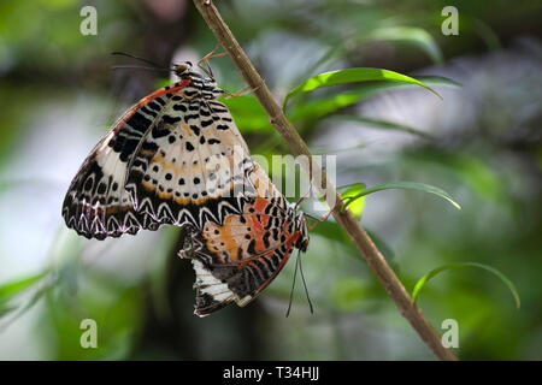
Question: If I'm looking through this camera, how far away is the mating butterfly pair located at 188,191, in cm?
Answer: 21.4

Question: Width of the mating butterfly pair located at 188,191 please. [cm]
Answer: 5.5

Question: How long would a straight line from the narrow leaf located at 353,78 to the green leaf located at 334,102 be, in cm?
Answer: 4.6

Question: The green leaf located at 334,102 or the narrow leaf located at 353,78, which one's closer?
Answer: narrow leaf

